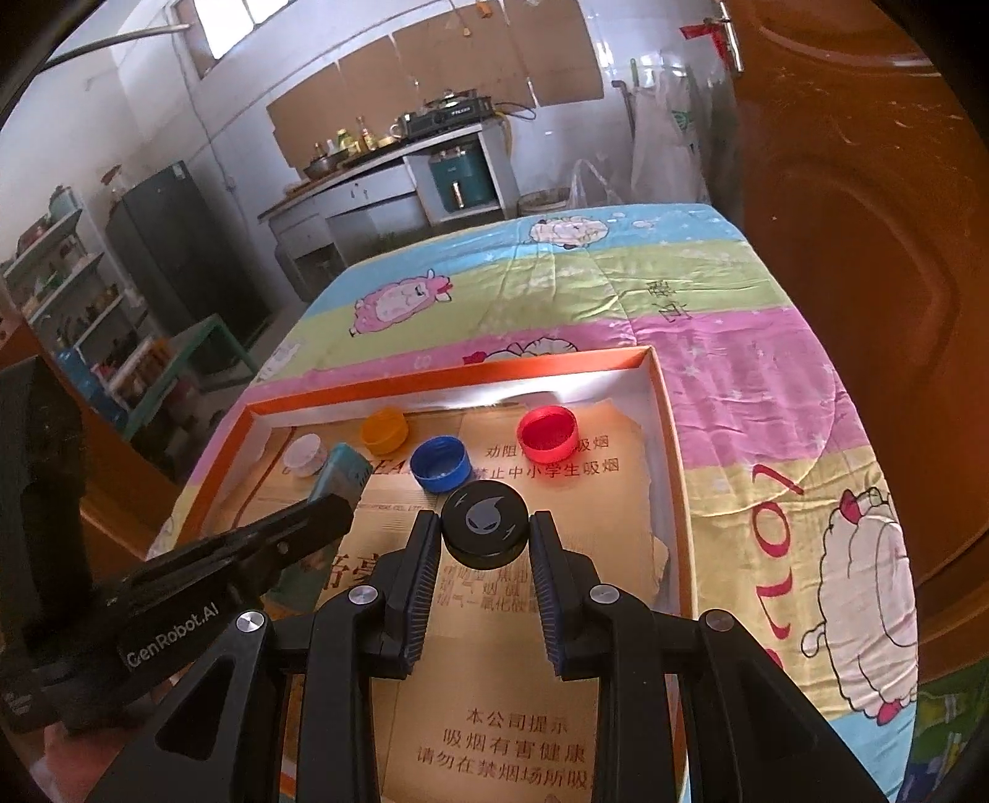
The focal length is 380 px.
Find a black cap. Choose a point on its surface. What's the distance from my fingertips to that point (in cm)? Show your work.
Where the fingertips would meet: at (490, 528), depth ≈ 12.9 cm
Black cap: at (486, 517), depth ≈ 12.0 cm
Ahead = object depth - fingertip depth = 12.0 - 12.9 = -0.9 cm
Right of the fingertips ≈ -0.1 cm
Down from the fingertips ≈ -0.6 cm
Distance = √(ahead² + right² + down²) = √((-0.9)² + (-0.1)² + (-0.6)²) = 1.1 cm
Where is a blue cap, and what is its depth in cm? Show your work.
Position in the image: (441, 464)
Edge pixels: (415, 478), (466, 450)
Size in pixels = √((466 - 415)² + (478 - 450)²) = 58 px
True size ≈ 3.0 cm
Depth = focal length × true size / size in pixels = 380 × 3.0 / 58 = 19.7 cm
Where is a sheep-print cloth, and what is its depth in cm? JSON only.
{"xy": [798, 539], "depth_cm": 12.2}
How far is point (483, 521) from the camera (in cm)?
12.0
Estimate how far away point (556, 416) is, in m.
0.19
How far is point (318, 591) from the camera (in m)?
0.14
